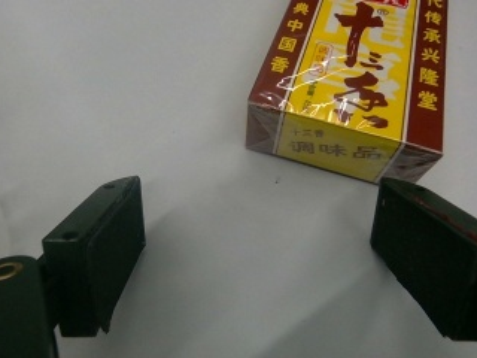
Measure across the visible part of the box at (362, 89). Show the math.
Real size ≈ 6.0 cm
Opposite edges: (254, 85), (443, 92)
Apparent size = √((443 − 254)² + (92 − 85)²) = 189 px
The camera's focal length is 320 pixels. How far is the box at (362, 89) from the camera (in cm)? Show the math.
Distance = focal length × real size ÷ apparent size = 320 × 6.0 ÷ 189 = 10.2 cm
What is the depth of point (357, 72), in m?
0.11
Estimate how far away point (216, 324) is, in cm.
9.5
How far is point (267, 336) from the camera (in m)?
0.09
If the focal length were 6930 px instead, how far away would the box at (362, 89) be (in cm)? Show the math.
Distance = focal length × real size ÷ apparent size = 6930 × 6.0 ÷ 189 = 220.0 cm
